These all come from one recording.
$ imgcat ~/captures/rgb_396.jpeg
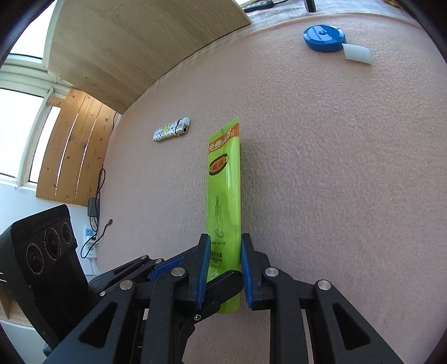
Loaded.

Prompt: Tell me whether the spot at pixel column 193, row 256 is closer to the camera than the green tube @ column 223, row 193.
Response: yes

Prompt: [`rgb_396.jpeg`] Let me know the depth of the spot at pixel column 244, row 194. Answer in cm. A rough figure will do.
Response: 15 cm

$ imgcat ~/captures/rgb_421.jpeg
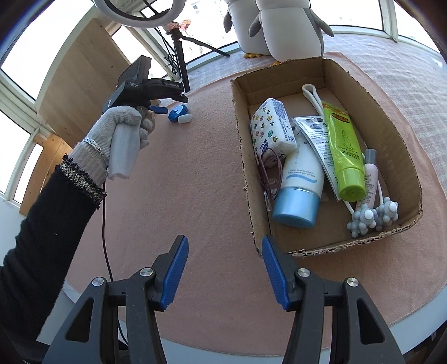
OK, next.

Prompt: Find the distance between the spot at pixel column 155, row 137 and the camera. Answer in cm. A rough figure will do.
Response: 38 cm

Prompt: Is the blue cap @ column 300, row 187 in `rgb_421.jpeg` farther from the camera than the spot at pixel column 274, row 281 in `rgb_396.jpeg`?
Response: yes

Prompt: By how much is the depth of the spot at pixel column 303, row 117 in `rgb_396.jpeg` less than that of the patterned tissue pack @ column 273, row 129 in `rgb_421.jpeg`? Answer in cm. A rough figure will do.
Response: 5 cm

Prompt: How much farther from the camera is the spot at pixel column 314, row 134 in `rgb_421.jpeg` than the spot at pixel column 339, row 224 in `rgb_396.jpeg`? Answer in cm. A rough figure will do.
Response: 7 cm

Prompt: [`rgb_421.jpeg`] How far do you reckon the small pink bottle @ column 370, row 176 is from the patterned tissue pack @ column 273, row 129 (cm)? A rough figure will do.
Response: 12 cm

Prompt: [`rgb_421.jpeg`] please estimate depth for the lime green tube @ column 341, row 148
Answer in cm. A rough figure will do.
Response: 14 cm

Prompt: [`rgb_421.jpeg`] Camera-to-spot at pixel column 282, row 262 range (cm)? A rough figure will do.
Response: 9 cm

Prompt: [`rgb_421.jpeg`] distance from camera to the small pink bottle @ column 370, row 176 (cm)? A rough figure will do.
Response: 12 cm

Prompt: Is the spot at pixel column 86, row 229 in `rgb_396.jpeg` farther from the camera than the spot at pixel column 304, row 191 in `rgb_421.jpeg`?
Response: yes

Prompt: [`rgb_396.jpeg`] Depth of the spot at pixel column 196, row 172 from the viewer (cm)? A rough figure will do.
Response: 19 cm

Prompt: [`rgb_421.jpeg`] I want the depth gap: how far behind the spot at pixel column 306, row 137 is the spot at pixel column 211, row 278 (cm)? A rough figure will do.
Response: 3 cm

